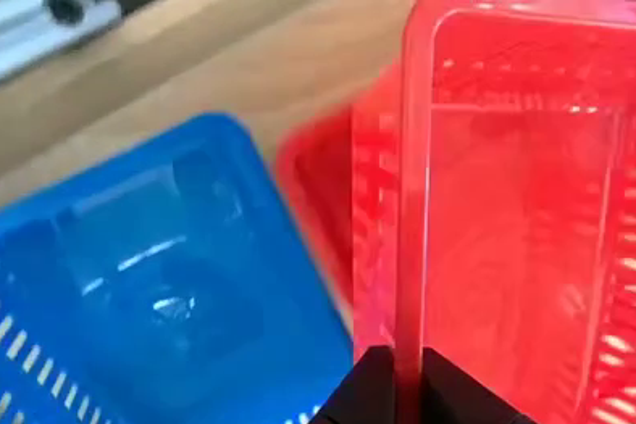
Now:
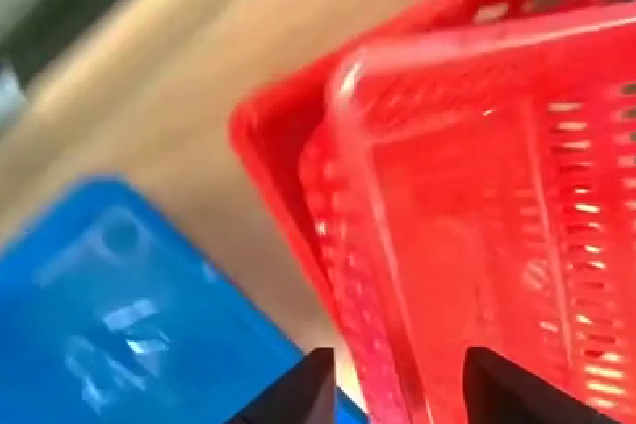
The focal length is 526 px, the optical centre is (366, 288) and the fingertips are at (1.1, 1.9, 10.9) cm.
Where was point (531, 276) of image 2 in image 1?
[567, 299]
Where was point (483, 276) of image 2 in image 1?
[514, 285]
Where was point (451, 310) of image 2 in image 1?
[467, 316]
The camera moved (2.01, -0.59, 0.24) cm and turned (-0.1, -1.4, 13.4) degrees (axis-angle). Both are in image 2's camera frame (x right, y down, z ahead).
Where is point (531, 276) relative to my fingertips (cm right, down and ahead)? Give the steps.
Same point in image 1: (567, 299)
Lens distortion: small
Corrected for the turn = (567, 299) rotated by (0.1, 1.4, -13.4) degrees = (579, 249)
Shift in x = 579 - 531 = 48 px
Pixels from centre = 579 - 366 = 213 px
Depth = (focal length · move right - pixels from centre · move ahead) / shift = (526 · 2.01 - 213 · 0.24) / 48 = (1057.26 - 51.12) / 48 = 1006.14 / 48 = 21.0 cm
Right of the camera = (x - centre x) · depth / focal length = (531 - 366) · 21.0 / 526 = 6.6 cm
Down from the camera = (y - centre y) · depth / focal length = (276 - 288) · 21.0 / 526 = -0.5 cm
From the fingertips = (right, down, depth) - fingertips = (6.6, -0.5, 21.0) - (1.1, 1.9, 10.9) = (5.5, -2.4, 10.1) cm
Is that point where the fingertips would close? no
